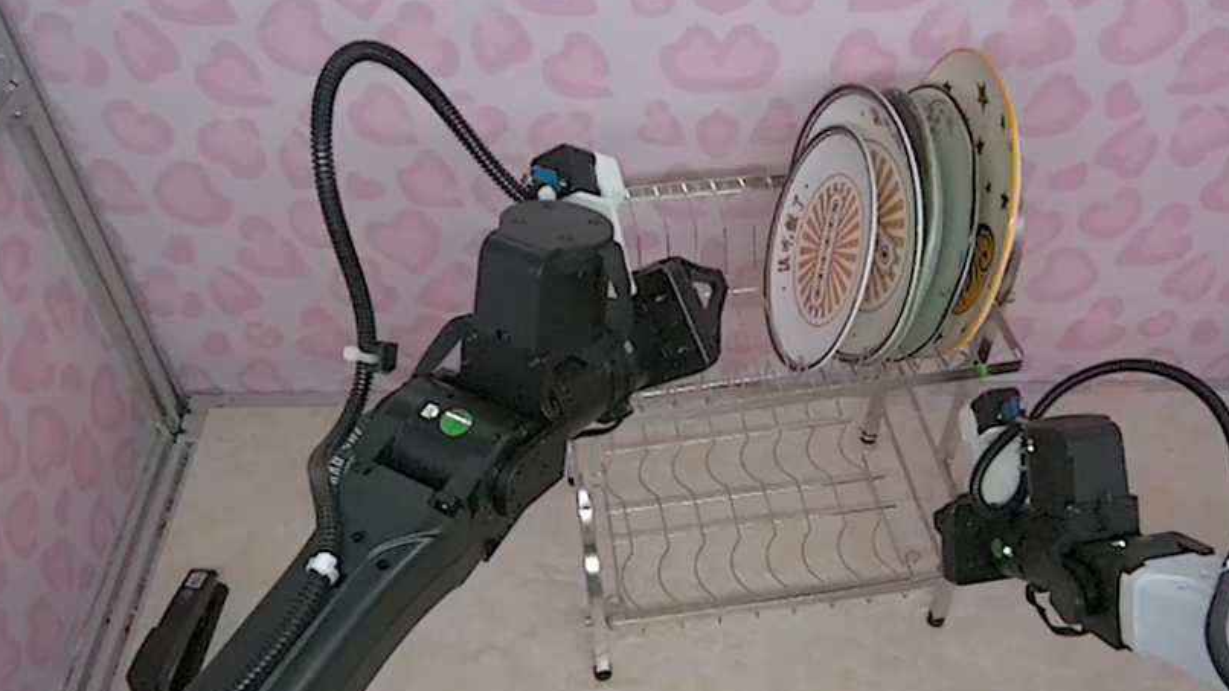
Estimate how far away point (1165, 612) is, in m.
0.664
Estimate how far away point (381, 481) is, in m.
0.525
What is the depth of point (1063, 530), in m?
0.757
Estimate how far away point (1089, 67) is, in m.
0.985
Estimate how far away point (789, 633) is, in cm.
103.2
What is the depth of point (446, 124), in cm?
62.1
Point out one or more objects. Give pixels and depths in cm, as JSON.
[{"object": "black stapler", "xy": [157, 673], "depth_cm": 95.4}]
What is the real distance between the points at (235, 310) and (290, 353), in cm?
7.3
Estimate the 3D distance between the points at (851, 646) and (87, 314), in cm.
80.6
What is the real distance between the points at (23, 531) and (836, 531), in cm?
73.1
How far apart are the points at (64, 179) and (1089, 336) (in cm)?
102.0
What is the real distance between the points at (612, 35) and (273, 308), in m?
0.457
